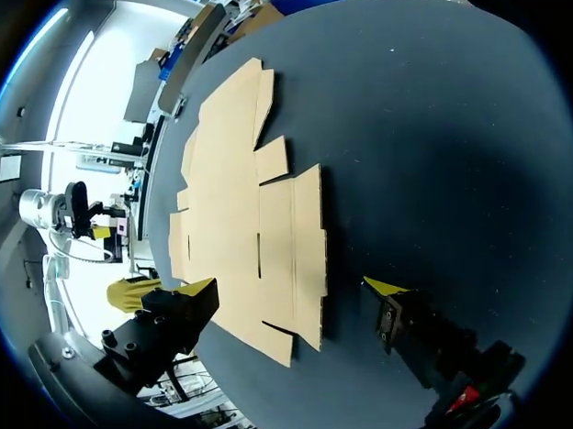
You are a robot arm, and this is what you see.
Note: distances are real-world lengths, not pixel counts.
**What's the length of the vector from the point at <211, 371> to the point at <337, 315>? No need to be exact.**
34 cm

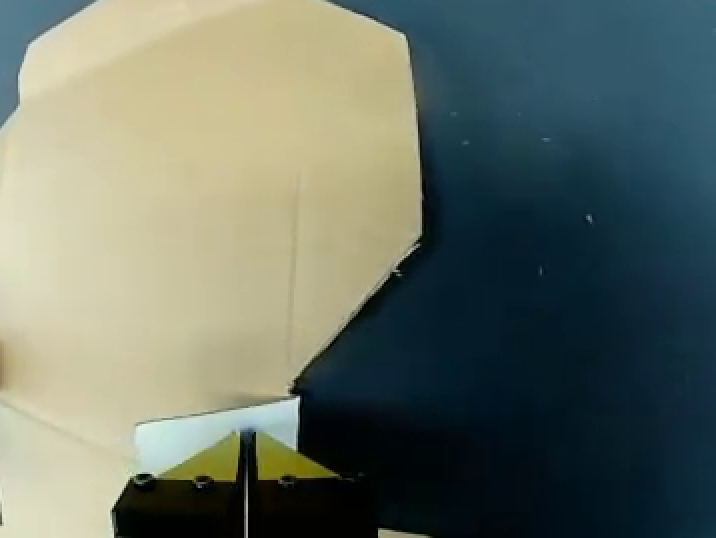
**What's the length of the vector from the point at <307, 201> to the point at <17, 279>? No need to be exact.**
16 cm

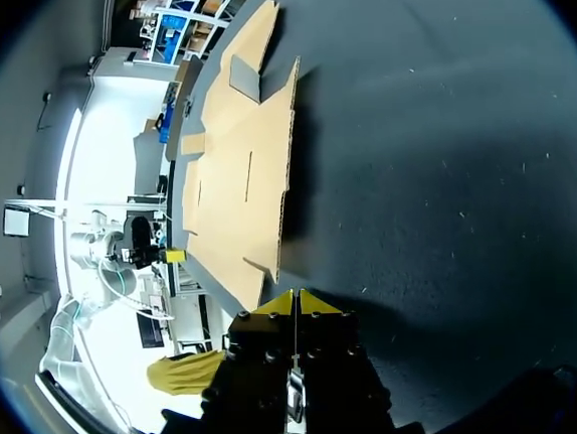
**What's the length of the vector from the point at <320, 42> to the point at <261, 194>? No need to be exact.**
12 cm

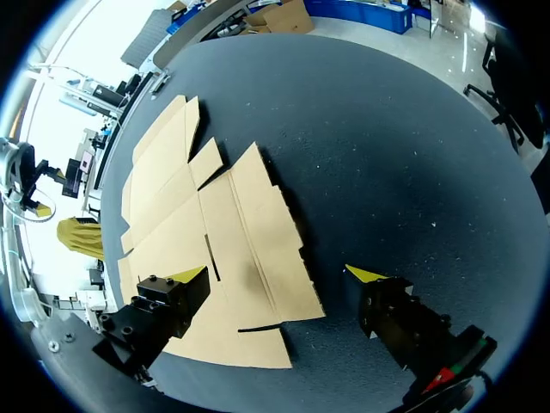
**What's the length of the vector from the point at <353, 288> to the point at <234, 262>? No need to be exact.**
10 cm

